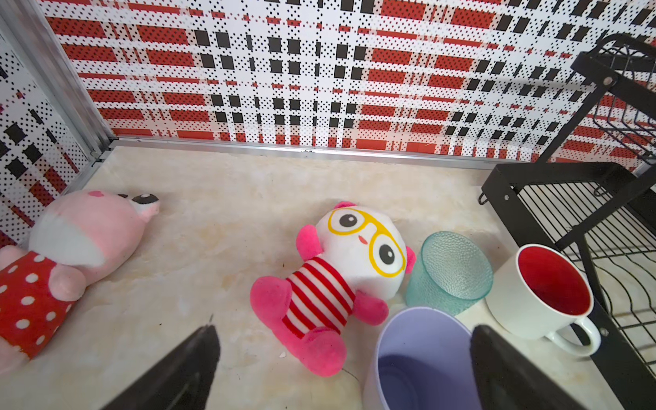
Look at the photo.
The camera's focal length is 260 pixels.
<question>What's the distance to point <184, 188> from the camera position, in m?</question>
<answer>Approx. 0.439 m.</answer>
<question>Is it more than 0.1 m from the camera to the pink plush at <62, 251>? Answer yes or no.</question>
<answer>Yes.</answer>
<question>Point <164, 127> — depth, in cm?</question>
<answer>Approx. 52.7 cm.</answer>
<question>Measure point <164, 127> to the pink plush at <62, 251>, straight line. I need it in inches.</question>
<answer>Approx. 12.2 in.</answer>
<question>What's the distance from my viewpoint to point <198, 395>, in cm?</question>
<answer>Approx. 9.1 cm.</answer>
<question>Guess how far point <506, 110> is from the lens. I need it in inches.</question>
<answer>Approx. 20.5 in.</answer>
